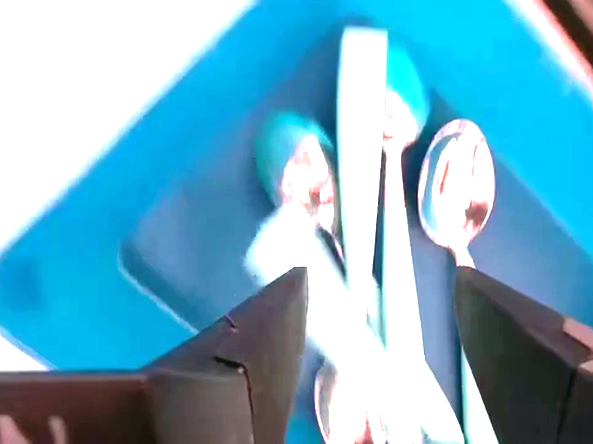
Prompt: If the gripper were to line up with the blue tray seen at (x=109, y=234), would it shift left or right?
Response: Left.

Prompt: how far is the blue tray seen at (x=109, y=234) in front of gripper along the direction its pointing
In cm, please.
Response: 6.7 cm.

